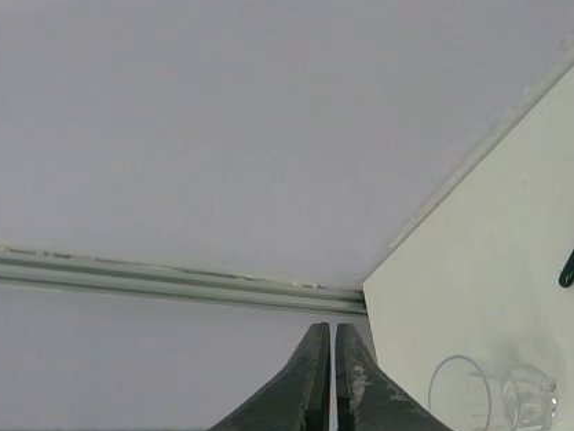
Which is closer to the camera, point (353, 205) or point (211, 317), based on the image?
point (353, 205)

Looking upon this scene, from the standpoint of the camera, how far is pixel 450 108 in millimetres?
547

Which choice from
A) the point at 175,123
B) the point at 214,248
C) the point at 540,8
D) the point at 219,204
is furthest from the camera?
the point at 214,248

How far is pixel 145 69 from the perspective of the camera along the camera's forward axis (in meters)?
0.48

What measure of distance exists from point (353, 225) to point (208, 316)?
23.2 cm

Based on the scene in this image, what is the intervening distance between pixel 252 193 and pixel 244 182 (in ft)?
0.07

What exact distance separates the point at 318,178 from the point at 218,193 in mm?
115

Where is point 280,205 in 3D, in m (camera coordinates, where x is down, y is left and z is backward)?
(-0.011, 0.007, -0.650)

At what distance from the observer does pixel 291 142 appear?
0.57 meters

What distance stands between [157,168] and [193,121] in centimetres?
7.7

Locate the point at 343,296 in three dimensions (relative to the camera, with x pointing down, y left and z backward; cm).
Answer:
(12.5, -8.7, -81.8)

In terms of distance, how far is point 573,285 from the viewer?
45.8 cm

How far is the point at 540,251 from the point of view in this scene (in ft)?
1.64

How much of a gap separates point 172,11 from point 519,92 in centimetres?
34.1

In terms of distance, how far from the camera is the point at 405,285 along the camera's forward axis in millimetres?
703

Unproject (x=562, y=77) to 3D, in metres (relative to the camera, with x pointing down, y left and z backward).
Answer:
(-0.136, -0.271, -0.516)

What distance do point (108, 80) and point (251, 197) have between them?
0.21 meters

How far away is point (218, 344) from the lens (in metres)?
0.72

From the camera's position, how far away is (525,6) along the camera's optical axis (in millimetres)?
459

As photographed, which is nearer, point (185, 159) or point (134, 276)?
point (185, 159)

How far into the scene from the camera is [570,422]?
1.429ft

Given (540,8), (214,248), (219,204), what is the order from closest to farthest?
(540,8) → (219,204) → (214,248)

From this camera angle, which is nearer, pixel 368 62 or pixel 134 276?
pixel 368 62
